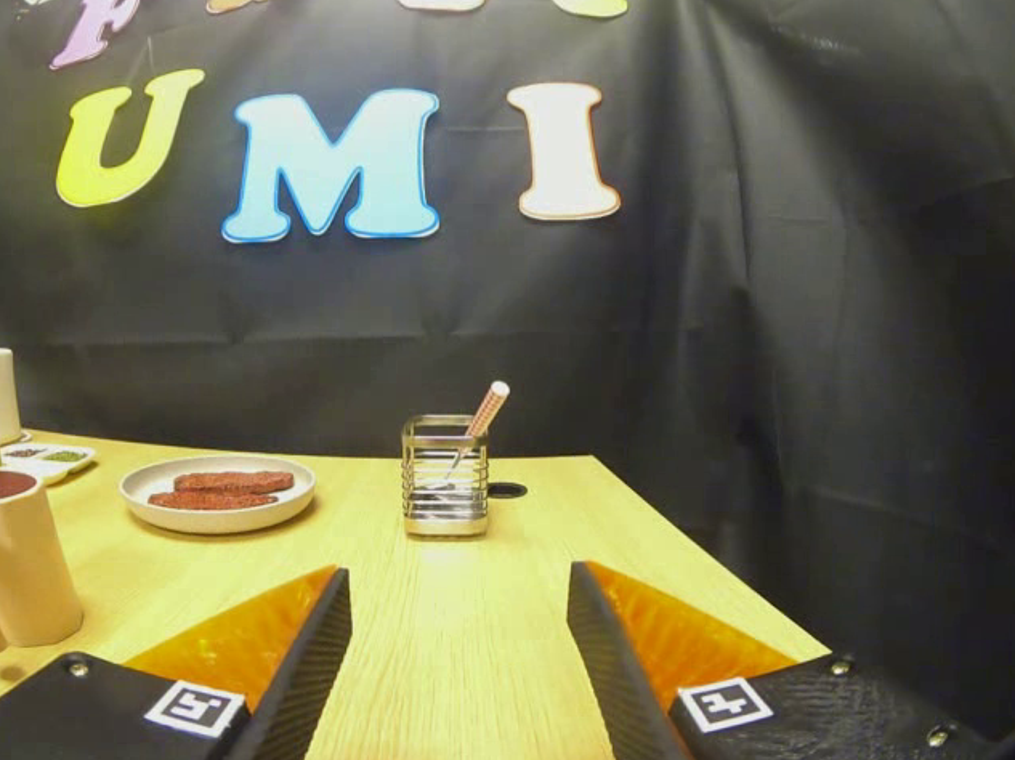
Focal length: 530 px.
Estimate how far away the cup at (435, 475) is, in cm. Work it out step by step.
True size: about 7.1 cm
Endpoints: (401, 475), (486, 475)
Size in pixels = 486 - 401 = 85 px
Depth = focal length * true size / size in pixels = 530 * 7.1 / 85 = 44.3 cm
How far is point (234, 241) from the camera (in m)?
0.750
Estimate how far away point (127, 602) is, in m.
0.254
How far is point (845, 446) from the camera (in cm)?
48.5
